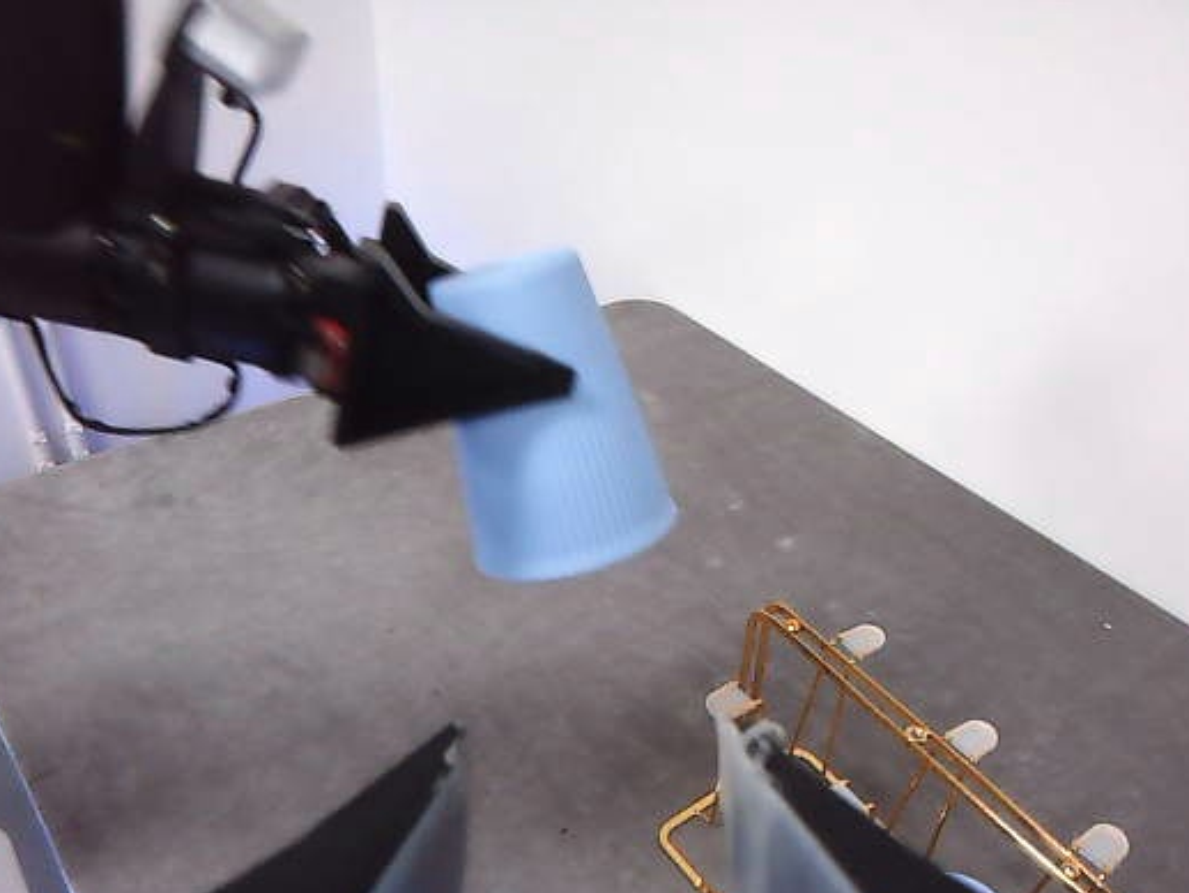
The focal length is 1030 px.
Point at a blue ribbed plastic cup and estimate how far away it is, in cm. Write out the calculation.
Position in the image: (566, 495)
Opposite edges: (508, 263), (585, 571)
Size in pixels = √((585 - 508)² + (571 - 263)²) = 317 px
Actual size ≈ 11.8 cm
Depth = focal length × actual size / size in pixels = 1030 × 11.8 / 317 = 38.3 cm
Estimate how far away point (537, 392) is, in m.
0.380
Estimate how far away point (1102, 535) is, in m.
0.874
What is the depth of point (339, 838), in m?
0.096
